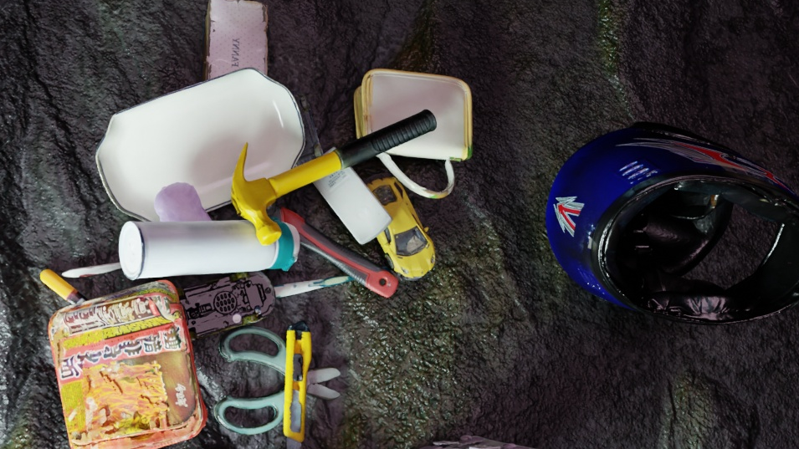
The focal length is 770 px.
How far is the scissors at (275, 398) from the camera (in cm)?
98.3
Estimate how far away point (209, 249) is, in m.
0.901
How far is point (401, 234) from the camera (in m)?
1.026
